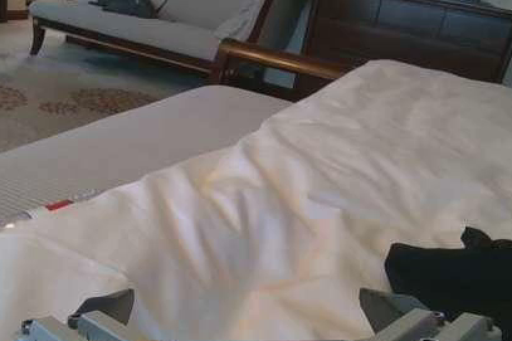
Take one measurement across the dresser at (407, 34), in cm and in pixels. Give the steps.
Physical span ≈ 108.0 cm
Edge pixels: (309, 16), (511, 53)
Apparent span = √((511 - 309)² + (53 - 16)²) = 205 px
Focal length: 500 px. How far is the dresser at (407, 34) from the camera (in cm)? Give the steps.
Depth = focal length × physical span / apparent span = 500 × 108.0 / 205 = 263.4 cm
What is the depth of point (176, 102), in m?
1.330
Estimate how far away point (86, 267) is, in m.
0.279
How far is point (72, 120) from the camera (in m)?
2.351
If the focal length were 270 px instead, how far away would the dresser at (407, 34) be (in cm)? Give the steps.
Depth = focal length × physical span / apparent span = 270 × 108.0 / 205 = 142.2 cm
